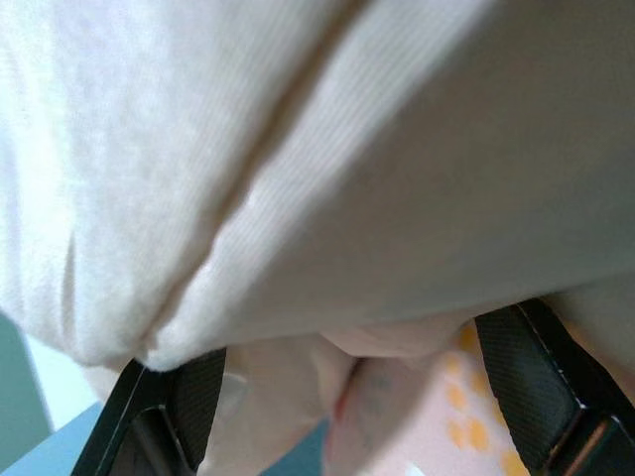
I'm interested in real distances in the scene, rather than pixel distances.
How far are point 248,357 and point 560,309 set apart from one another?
71mm

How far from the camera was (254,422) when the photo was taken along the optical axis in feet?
0.376

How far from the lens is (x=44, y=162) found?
0.060m

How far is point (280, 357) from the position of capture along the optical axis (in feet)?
0.347

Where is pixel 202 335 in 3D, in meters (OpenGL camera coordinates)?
(-0.018, -0.016, -0.063)

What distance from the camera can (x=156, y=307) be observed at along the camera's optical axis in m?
0.061

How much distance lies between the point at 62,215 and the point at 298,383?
77 millimetres

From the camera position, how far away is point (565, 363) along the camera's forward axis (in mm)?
71

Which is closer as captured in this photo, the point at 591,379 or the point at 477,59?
the point at 477,59

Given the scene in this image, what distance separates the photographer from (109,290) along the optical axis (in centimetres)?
6.1

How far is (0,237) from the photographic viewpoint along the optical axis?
6.7 centimetres

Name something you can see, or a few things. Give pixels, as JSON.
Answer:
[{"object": "pink pillow", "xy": [397, 397]}]

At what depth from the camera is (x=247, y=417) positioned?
0.367ft

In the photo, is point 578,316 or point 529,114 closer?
point 529,114

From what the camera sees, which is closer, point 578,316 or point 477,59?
point 477,59

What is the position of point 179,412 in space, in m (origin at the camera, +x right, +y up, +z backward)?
(-0.024, -0.031, -0.071)

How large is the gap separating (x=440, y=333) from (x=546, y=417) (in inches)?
1.01
